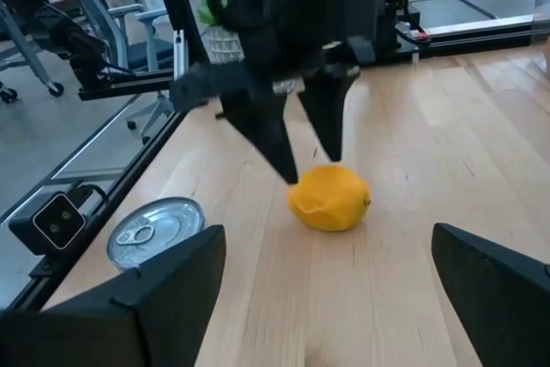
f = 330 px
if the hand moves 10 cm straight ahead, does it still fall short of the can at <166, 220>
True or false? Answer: true
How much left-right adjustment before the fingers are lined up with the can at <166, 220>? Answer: The left/right gap between the gripper fingers and the can at <166, 220> measures 13.5 cm left.
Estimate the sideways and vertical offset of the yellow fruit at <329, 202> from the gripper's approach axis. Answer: The sideways and vertical offset from the gripper's axis to the yellow fruit at <329, 202> is 1.2 cm right and 6.1 cm down.
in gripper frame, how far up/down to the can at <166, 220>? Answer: In the gripper frame, the vertical correction needed to align with the can at <166, 220> is 8.4 cm down.
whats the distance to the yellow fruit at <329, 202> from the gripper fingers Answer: The separation between the fingertips and the yellow fruit at <329, 202> measures 17.4 cm.
